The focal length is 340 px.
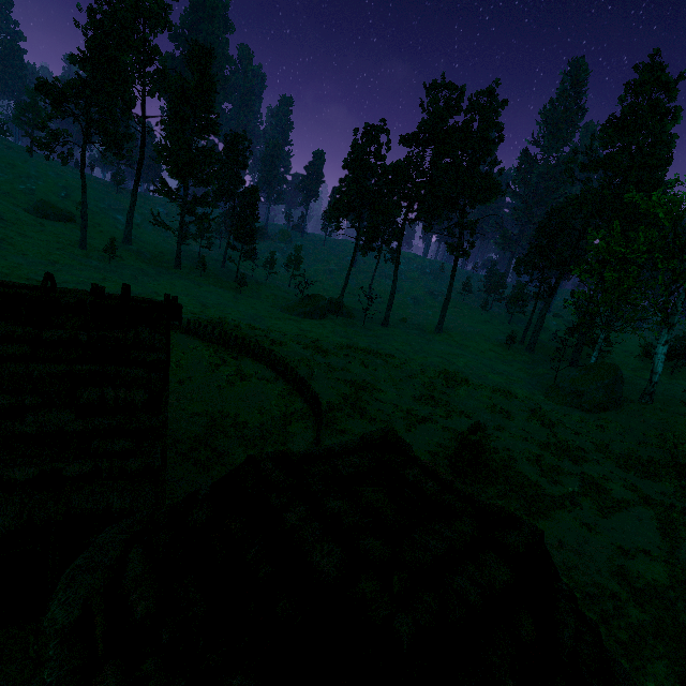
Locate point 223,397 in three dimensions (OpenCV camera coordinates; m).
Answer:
(-7.70, 3.49, 22.09)

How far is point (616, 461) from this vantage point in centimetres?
2386

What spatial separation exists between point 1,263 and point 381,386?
39.5m

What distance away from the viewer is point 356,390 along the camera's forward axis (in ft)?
86.6

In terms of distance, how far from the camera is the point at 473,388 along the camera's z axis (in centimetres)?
3344

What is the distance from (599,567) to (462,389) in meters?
20.0

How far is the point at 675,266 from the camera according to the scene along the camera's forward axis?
3122 cm

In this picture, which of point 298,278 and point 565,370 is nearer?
point 565,370

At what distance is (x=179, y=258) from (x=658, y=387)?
7464 centimetres

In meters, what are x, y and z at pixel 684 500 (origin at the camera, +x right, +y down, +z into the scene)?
(19.88, 9.14, 19.97)

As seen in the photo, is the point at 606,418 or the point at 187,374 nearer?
the point at 187,374

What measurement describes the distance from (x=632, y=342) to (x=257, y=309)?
7595 centimetres

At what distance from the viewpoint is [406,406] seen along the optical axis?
26000 millimetres

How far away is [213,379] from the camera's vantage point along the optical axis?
76.0 feet

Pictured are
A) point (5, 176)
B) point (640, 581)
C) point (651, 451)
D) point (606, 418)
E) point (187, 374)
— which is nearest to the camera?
point (640, 581)

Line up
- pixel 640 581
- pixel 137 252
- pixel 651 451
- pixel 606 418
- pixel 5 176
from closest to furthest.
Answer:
pixel 640 581, pixel 651 451, pixel 606 418, pixel 137 252, pixel 5 176

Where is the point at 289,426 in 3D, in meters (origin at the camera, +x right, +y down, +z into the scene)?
(-3.07, 4.81, 19.84)

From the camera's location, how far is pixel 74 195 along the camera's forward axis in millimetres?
67875

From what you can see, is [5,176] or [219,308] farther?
[5,176]

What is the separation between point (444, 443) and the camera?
21266mm

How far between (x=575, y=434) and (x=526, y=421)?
144 inches

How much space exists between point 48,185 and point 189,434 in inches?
2983

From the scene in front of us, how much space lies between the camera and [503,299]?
255 ft
